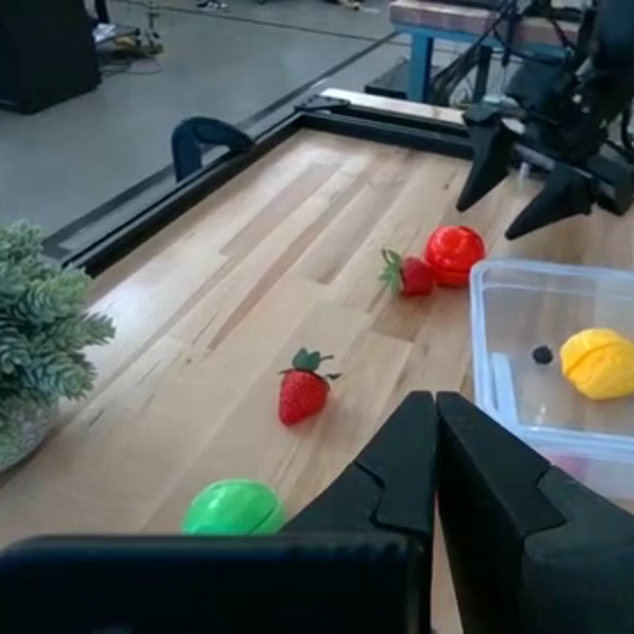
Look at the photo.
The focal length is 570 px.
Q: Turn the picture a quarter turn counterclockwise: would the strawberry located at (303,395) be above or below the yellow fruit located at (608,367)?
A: Below.
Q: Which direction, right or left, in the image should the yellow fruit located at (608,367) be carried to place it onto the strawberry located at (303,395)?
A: Left.
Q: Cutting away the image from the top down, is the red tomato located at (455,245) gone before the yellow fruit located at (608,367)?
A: Yes.
